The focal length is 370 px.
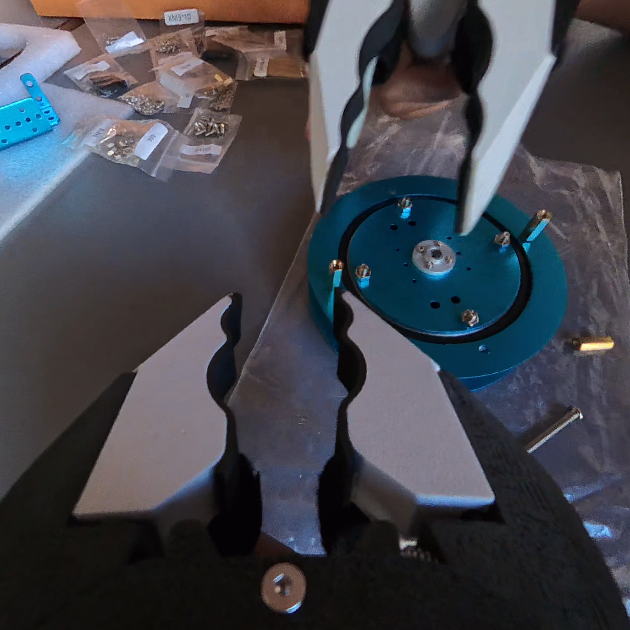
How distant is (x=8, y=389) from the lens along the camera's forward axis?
170 millimetres

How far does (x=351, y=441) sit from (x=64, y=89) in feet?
1.202

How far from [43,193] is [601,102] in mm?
403

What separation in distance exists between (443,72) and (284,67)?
0.541 feet

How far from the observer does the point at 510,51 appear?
0.467 ft

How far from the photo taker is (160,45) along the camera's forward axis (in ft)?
1.086

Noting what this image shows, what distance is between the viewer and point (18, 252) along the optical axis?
21.3 centimetres

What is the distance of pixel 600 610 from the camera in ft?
0.171

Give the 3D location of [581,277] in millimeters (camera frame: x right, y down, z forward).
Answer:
(144, -19, 213)

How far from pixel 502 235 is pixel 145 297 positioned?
0.186 metres

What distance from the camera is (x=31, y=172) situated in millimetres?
244

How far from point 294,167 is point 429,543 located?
0.240 meters

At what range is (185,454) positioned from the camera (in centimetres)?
7.0

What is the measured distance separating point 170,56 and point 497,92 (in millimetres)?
302

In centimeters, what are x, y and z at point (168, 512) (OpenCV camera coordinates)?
(-2.5, 3.4, 6.0)

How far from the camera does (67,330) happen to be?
0.188 metres

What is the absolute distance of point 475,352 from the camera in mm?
161

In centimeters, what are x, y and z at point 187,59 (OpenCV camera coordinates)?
(-10.9, -21.3, 31.4)
